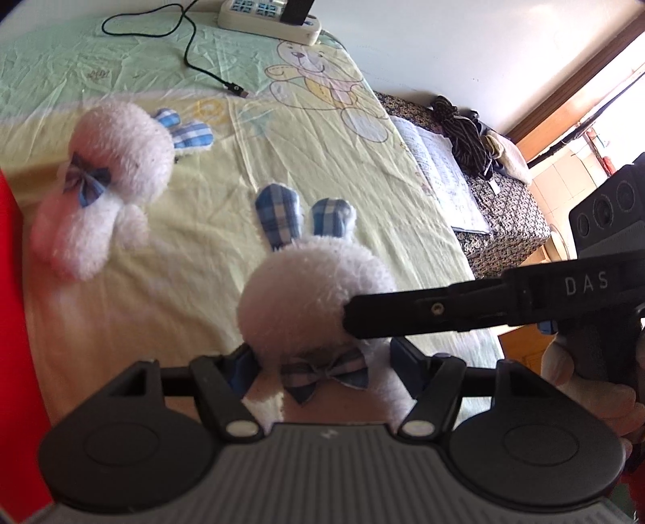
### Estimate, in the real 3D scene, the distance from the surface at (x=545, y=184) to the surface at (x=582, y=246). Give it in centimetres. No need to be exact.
That's roughly 240 centimetres.

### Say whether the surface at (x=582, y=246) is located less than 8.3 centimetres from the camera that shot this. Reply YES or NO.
NO

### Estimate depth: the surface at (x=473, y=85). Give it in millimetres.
Approximately 708 millimetres.

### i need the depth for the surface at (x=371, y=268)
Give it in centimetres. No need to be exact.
It's 12 centimetres away.

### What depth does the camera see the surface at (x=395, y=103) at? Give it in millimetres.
Approximately 673 millimetres.

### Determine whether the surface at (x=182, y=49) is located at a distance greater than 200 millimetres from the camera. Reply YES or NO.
YES

